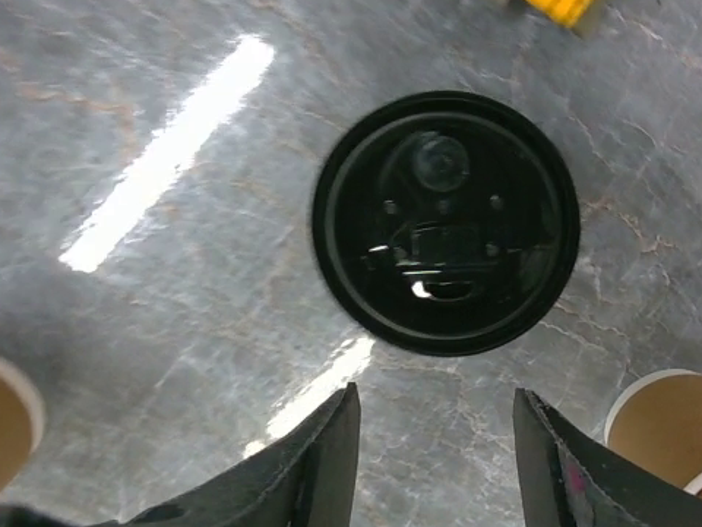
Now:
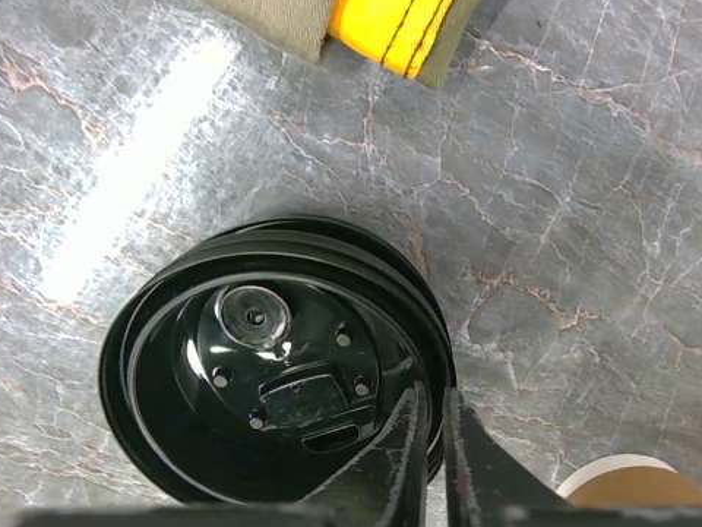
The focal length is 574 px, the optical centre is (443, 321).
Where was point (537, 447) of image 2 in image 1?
[609, 354]
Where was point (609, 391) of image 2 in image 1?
[673, 311]
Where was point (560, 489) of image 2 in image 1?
[623, 395]
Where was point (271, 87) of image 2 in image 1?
[448, 27]
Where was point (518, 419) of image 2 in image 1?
[597, 327]
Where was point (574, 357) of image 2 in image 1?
[649, 278]
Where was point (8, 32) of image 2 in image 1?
out of view
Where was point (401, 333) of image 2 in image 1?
[551, 207]
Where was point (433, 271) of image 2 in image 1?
hidden
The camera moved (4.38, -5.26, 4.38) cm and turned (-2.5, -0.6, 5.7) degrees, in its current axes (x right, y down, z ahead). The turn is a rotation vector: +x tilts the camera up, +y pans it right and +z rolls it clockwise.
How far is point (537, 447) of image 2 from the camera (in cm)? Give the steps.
In image 1: (609, 354)
Lens distortion: small
Without the rotation = (609, 354) rotated by (2.5, 0.6, -5.7) degrees = (617, 312)
Disparity in y = 312 - 447 = -135 px
Pixels from centre = 312 - 321 = -9 px
Depth = (focal length * move down - pixels from centre * move ahead) / disparity = (574 * (-5.26) - (-9) * 4.38) / (-135) = (-3019.24 - (-39.42)) / (-135) = -2979.82 / (-135) = 22.1 cm
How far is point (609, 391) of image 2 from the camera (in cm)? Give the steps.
In image 1: (673, 311)
Lens distortion: small
Without the rotation = (673, 311) rotated by (2.5, 0.6, -5.7) degrees = (677, 263)
Disparity in y = 263 - 391 = -128 px
Pixels from centre = 263 - 321 = -58 px
Depth = (focal length * move down - pixels from centre * move ahead) / disparity = (574 * (-5.26) - (-58) * 4.38) / (-128) = (-3019.24 - (-254.04)) / (-128) = -2765.2 / (-128) = 21.6 cm
